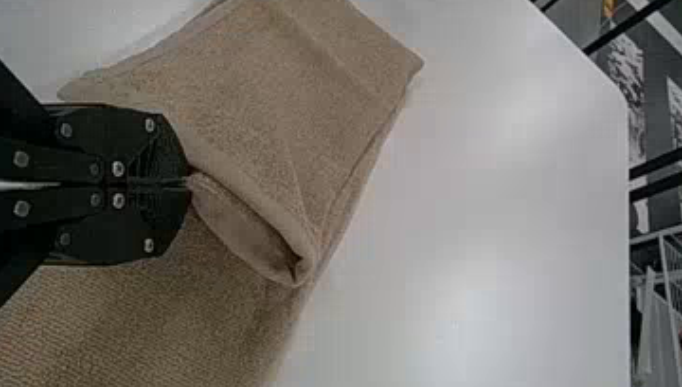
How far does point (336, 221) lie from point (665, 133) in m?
3.780

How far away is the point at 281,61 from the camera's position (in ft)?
1.084

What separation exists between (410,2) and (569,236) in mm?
324

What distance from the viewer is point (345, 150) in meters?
0.327

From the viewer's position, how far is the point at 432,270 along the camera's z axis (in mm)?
339

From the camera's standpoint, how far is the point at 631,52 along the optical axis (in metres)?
3.565

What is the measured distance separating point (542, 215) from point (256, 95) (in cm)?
32.8

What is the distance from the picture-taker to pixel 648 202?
8.145 ft

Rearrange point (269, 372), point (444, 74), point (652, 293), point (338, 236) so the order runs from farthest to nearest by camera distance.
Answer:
1. point (652, 293)
2. point (444, 74)
3. point (338, 236)
4. point (269, 372)

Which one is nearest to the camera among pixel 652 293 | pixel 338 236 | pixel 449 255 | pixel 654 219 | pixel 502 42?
pixel 338 236

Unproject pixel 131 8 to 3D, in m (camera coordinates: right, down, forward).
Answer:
(-0.155, -0.137, 0.294)

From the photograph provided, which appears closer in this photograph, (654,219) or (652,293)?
(652,293)

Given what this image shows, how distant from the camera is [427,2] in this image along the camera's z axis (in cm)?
51.1

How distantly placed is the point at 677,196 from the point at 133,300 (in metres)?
3.406

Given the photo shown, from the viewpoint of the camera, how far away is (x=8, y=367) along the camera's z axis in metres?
0.183

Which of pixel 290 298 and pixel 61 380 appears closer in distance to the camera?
pixel 61 380

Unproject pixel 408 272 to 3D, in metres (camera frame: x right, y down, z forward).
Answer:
(0.052, 0.061, 0.325)

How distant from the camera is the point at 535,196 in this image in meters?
0.454

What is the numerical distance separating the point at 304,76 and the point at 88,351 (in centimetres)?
24.2

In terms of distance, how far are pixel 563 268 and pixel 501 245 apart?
88 mm

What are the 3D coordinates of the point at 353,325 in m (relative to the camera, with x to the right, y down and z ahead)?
(0.008, 0.090, 0.284)

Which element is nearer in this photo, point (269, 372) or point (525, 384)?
point (269, 372)

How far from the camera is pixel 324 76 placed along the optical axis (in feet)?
1.147
